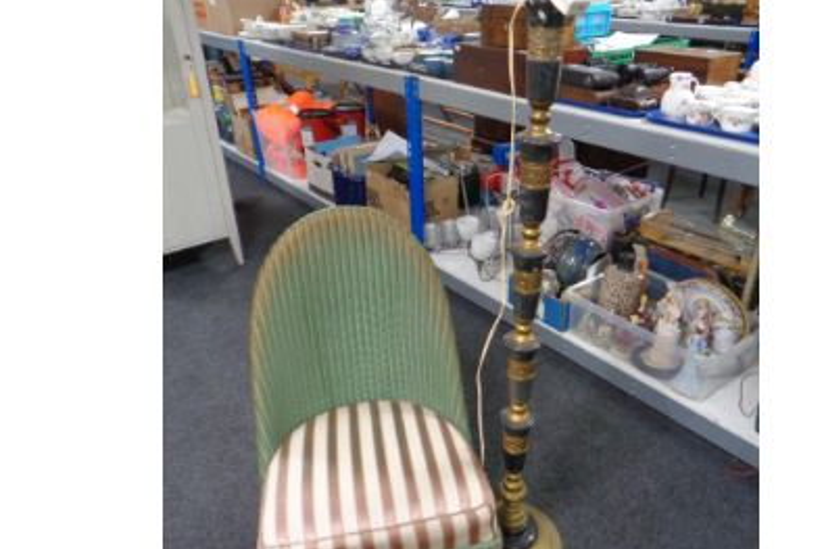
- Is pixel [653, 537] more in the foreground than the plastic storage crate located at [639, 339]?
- yes
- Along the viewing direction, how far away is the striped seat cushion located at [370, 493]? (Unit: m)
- 1.327 m
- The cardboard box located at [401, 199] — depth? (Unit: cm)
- 263.5 cm
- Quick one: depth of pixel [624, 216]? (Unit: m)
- 2.303 m
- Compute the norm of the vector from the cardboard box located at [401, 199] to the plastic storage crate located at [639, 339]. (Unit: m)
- 1.102 m
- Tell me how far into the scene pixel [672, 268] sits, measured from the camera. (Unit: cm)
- 226.1 cm
